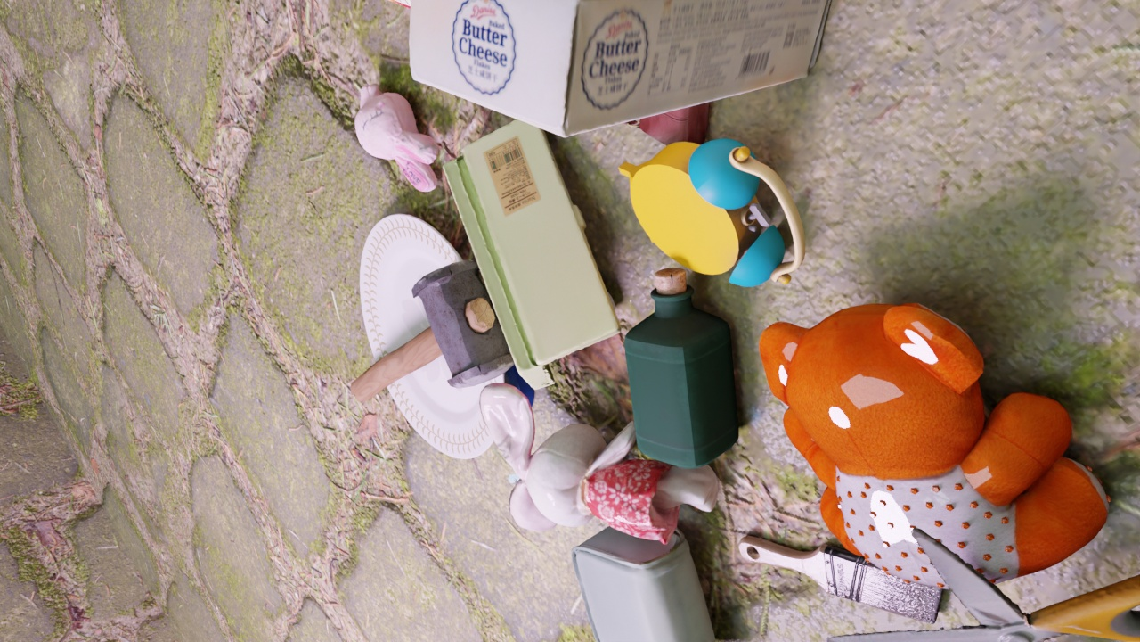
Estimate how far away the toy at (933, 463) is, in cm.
45.7
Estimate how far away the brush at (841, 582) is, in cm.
56.5
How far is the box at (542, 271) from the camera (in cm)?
62.2
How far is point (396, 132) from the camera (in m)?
0.699
